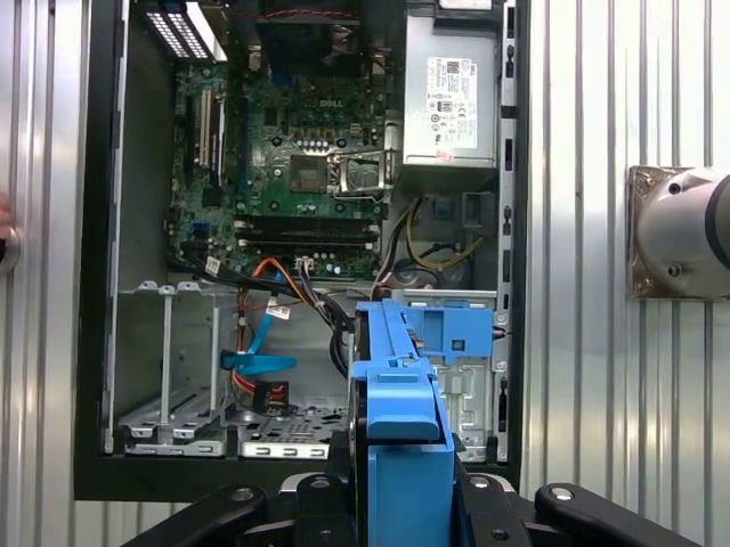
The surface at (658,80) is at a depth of 21.6 in.
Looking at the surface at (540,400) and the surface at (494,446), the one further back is the surface at (540,400).
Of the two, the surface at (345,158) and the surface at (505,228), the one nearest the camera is the surface at (505,228).
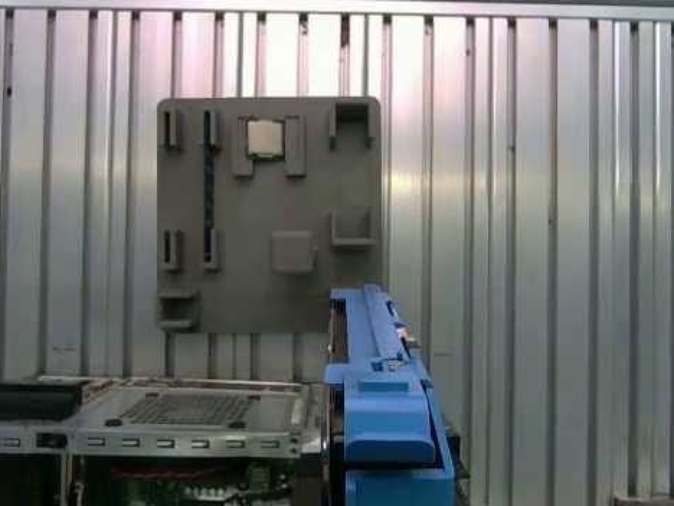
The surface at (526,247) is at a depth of 21.3 in.
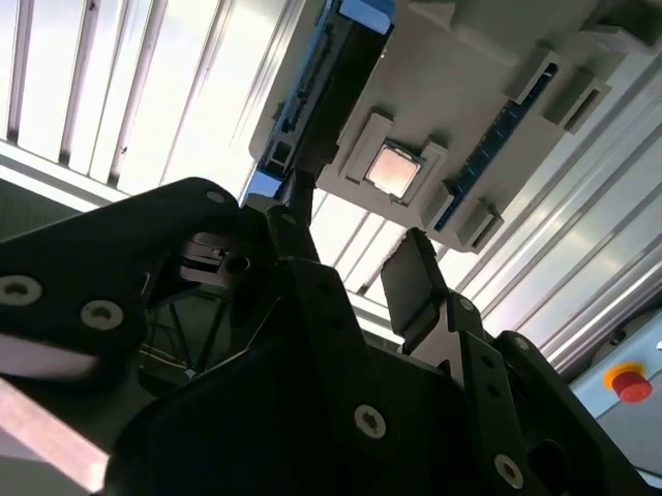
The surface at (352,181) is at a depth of 12.4 in.
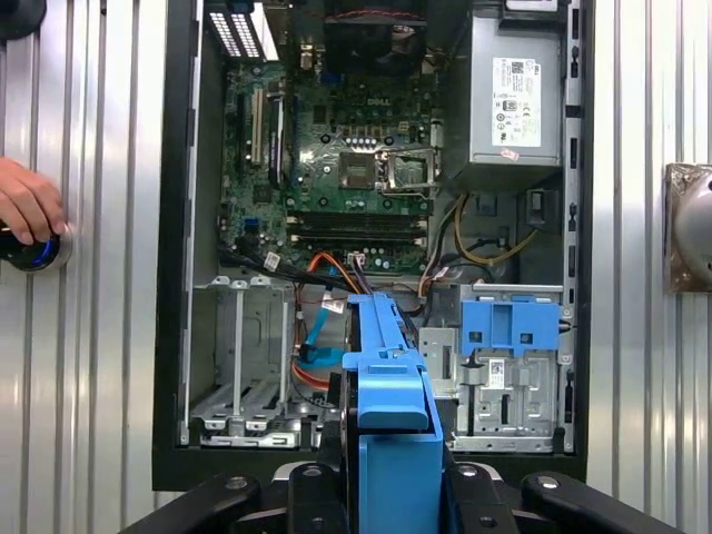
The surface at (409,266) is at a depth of 20.4 in.
